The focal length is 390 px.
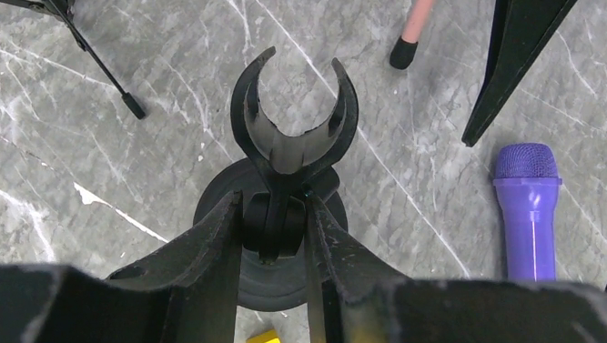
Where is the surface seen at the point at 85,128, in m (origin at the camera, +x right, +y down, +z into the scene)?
(-0.174, -0.034, 0.307)

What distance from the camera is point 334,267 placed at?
8.1 centimetres

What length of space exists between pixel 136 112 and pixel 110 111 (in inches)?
0.99

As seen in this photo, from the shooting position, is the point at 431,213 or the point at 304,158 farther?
the point at 431,213

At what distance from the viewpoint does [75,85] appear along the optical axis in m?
0.310

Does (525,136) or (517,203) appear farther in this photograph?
(525,136)

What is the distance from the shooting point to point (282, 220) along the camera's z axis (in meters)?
0.131

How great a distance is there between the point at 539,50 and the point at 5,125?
1.164 feet

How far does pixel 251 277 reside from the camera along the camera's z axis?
0.293 meters

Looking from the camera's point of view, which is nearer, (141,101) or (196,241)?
(196,241)

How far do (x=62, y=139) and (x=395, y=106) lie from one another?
27.8 cm

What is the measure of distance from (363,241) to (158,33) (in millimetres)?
246

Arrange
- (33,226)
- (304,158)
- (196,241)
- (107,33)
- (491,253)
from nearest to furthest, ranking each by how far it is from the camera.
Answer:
(196,241) < (304,158) < (33,226) < (107,33) < (491,253)

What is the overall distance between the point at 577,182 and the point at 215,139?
1.087ft

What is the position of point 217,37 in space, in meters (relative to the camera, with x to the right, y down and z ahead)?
(-0.075, -0.116, 0.333)

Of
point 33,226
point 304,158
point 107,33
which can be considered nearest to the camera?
point 304,158

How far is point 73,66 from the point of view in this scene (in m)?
0.311

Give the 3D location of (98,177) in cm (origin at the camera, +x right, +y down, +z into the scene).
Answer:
(-16.1, 0.5, 30.4)

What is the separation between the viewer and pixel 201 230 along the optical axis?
0.104 metres

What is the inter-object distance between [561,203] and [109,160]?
394 mm

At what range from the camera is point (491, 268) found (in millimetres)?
344

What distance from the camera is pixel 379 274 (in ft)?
0.257

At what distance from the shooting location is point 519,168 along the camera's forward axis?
0.317 m
